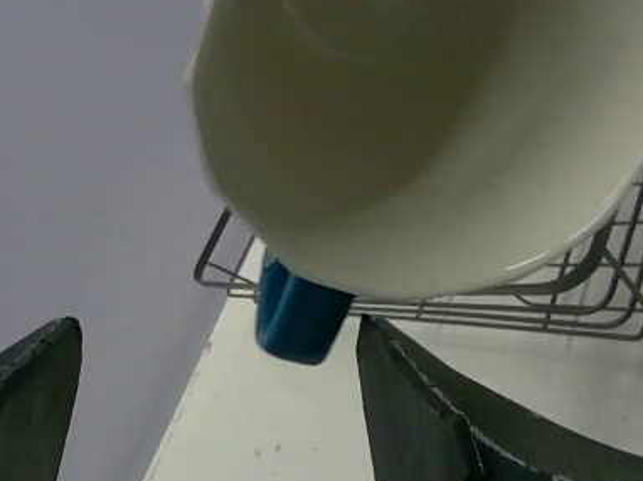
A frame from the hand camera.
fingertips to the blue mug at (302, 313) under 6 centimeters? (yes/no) Yes
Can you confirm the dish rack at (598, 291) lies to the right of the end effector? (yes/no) Yes
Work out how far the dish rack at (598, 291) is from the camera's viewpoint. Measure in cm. 42.1 centimeters
